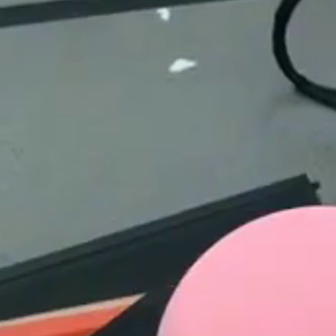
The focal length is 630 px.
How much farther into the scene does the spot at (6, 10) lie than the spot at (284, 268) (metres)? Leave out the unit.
1.47
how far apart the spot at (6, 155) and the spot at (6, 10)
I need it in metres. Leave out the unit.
0.42
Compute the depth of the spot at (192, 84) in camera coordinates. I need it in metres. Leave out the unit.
1.39
